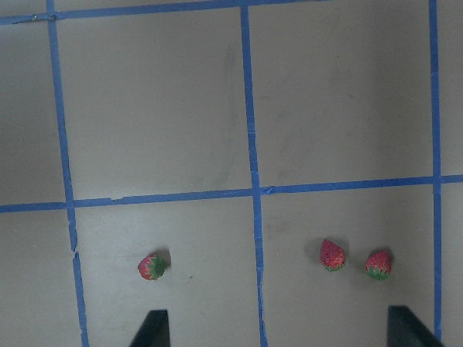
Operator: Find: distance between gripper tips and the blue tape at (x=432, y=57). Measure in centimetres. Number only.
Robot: 42.8
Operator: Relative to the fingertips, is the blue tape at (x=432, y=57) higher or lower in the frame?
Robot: higher
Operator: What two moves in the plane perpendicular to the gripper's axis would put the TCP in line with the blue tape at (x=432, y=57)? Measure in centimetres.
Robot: right by 21.6 / up by 19.0
